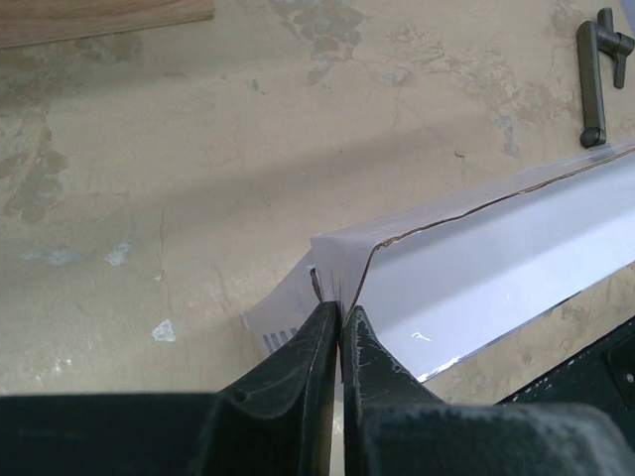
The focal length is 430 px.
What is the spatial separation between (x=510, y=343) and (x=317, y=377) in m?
0.406

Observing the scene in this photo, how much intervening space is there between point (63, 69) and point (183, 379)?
0.859 ft

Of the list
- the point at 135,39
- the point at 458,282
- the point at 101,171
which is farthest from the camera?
the point at 135,39

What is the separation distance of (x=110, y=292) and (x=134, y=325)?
0.100ft

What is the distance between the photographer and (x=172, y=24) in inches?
15.61

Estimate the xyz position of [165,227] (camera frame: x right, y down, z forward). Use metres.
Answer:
(-0.120, -0.008, 0.356)

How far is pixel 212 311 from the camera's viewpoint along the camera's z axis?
35.1cm

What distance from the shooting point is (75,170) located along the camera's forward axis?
0.347 m

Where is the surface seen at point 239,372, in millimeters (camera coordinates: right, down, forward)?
(-61, 107, 346)

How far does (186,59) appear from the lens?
15.49 inches

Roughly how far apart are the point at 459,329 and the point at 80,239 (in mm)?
288

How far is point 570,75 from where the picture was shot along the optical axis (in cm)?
55.3

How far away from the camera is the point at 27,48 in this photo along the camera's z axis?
35.7 centimetres

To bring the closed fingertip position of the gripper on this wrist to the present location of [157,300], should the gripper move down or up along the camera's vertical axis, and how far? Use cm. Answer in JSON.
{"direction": "down", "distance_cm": 2.3}

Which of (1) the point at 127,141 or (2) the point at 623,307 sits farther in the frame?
(2) the point at 623,307

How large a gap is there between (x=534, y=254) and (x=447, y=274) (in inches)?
1.98

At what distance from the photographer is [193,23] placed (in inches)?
15.91

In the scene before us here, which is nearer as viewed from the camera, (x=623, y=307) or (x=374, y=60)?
(x=374, y=60)

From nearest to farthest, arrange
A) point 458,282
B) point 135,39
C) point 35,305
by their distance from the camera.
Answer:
1. point 458,282
2. point 35,305
3. point 135,39

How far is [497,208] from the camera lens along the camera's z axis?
0.193 m

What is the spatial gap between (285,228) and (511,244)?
22.8 cm

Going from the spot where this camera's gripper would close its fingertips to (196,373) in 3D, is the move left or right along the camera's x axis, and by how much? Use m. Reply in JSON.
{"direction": "left", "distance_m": 0.100}

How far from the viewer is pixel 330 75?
1.426 feet

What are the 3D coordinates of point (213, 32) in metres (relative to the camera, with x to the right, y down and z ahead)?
(-0.095, -0.191, 0.408)

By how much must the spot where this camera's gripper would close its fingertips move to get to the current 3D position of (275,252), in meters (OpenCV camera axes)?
(-0.044, -0.013, 0.229)

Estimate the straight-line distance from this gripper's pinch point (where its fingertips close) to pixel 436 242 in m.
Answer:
0.058
